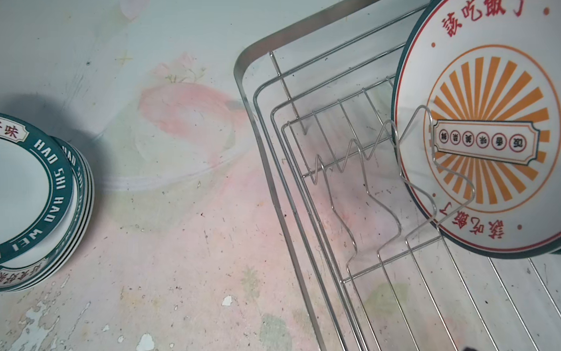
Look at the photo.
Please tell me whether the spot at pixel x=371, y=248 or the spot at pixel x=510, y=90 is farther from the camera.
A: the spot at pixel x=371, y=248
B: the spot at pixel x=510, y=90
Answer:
A
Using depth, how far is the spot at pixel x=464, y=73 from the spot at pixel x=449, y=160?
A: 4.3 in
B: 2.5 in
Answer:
B
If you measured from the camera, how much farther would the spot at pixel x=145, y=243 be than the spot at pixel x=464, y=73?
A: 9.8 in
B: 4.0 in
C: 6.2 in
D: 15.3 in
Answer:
C
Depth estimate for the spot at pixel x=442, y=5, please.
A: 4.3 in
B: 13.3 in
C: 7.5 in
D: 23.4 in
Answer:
C
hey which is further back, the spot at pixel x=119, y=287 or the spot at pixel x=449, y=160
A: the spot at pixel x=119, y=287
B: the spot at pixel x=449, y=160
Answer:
A
